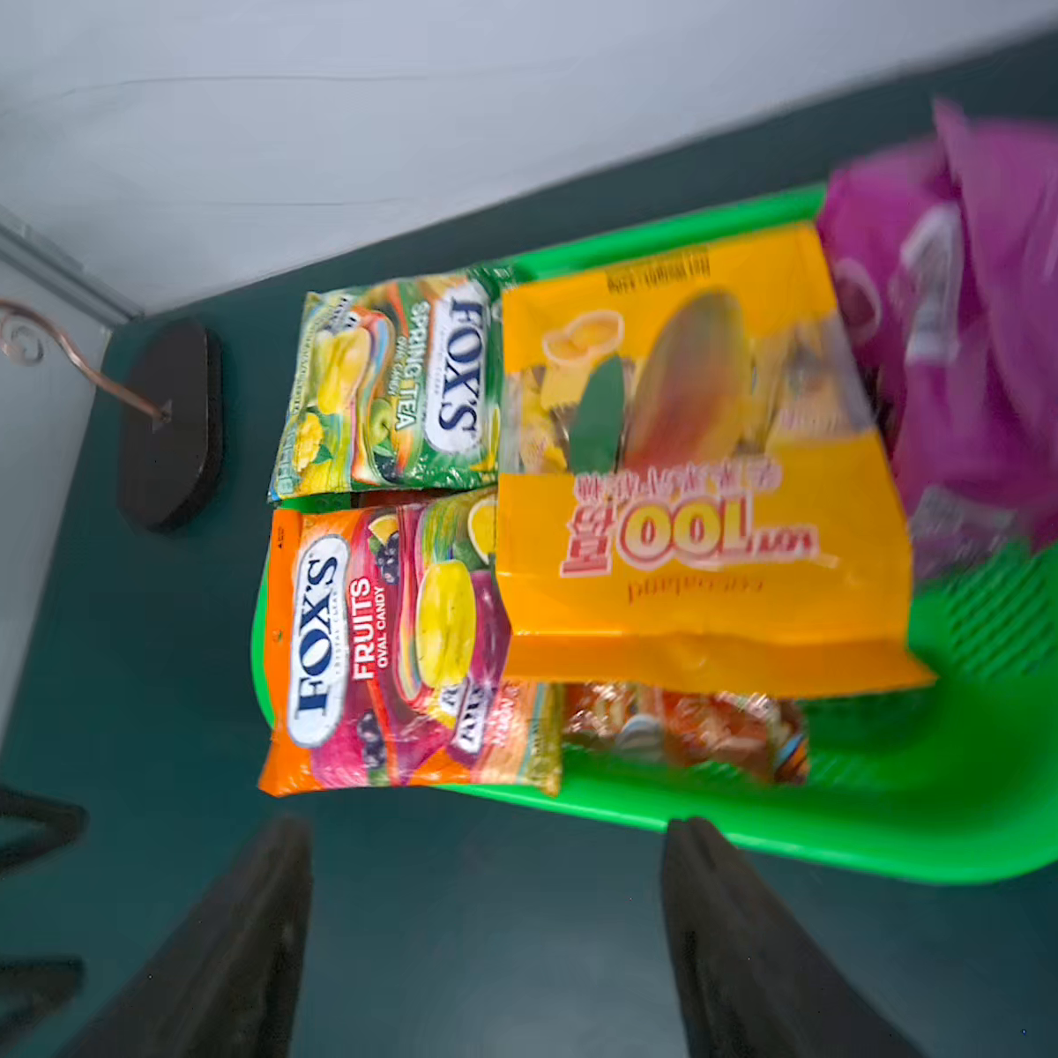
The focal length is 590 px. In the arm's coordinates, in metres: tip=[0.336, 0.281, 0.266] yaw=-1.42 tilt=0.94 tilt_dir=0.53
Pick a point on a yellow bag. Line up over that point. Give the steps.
Yellow bag: at (698, 476)
Where the gripper would land: (694, 803)
Error right in the image ≈ 0.035 m
Error up in the image ≈ 0.101 m
Image right, in the arm's axes = (cos(yaw), sin(yaw)) = (cos(-1.42), sin(-1.42)) = (0.150, -0.989)
Image up, in the arm's axes = (-sin(yaw), cos(yaw)) = (0.989, 0.150)
Move = error right × image right + error up × image up = 0.035 × (0.150, -0.989) + 0.101 × (0.989, 0.150) = (0.105, -0.019) m
New position = tip + move = (0.336, 0.281) + (0.105, -0.019) = (0.441, 0.262) m
Length of the move = √(0.105² + (-0.019)²) = 0.107 m
Lined up to begin with (within 0.02 m)? 0.107 ≥ 0.02, so no
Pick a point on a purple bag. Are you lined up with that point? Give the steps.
Purple bag: at (966, 338)
Where the gripper would land: (694, 803)
Error right in the image ≈ 0.117 m
Error up in the image ≈ 0.131 m
Image right, in the arm's axes = (cos(yaw), sin(yaw)) = (cos(-1.42), sin(-1.42)) = (0.150, -0.989)
Image up, in the arm's axes = (-sin(yaw), cos(yaw)) = (0.989, 0.150)
Move = error right × image right + error up × image up = 0.117 × (0.150, -0.989) + 0.131 × (0.989, 0.150) = (0.147, -0.096) m
New position = tip + move = (0.336, 0.281) + (0.147, -0.096) = (0.483, 0.185) m
Length of the move = √(0.147² + (-0.096)²) = 0.176 m
Lined up (within 0.02 m)? 0.176 ≥ 0.02, so no
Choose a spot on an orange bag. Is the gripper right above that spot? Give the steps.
Orange bag: at (398, 650)
Where the gripper would land: (694, 803)
Error right in the image ≈ -0.108 m
Error up in the image ≈ 0.061 m
Image right, in the arm's axes = (cos(yaw), sin(yaw)) = (cos(-1.42), sin(-1.42)) = (0.150, -0.989)
Image up, in the arm's axes = (-sin(yaw), cos(yaw)) = (0.989, 0.150)
Move = error right × image right + error up × image up = -0.108 × (0.150, -0.989) + 0.061 × (0.989, 0.150) = (0.044, 0.116) m
New position = tip + move = (0.336, 0.281) + (0.044, 0.116) = (0.380, 0.397) m
Length of the move = √(0.044² + 0.116²) = 0.124 m
Lined up (within 0.02 m)? 0.124 ≥ 0.02, so no
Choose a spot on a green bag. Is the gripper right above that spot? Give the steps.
Green bag: at (398, 385)
Where the gripper would land: (694, 803)
Error right in the image ≈ -0.105 m
Error up in the image ≈ 0.187 m
Image right, in the arm's axes = (cos(yaw), sin(yaw)) = (cos(-1.42), sin(-1.42)) = (0.150, -0.989)
Image up, in the arm's axes = (-sin(yaw), cos(yaw)) = (0.989, 0.150)
Move = error right × image right + error up × image up = -0.105 × (0.150, -0.989) + 0.187 × (0.989, 0.150) = (0.169, 0.132) m
New position = tip + move = (0.336, 0.281) + (0.169, 0.132) = (0.505, 0.413) m
Length of the move = √(0.169² + 0.132²) = 0.214 m
Lined up (within 0.02 m)? 0.214 ≥ 0.02, so no
